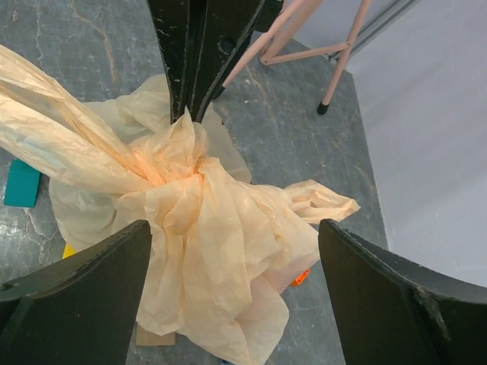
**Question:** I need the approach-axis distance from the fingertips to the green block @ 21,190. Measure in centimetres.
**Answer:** 11.9 cm.

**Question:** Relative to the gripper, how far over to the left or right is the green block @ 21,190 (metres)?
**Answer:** 0.209 m left.

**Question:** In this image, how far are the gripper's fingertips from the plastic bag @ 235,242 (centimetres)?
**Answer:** 2.3 cm.

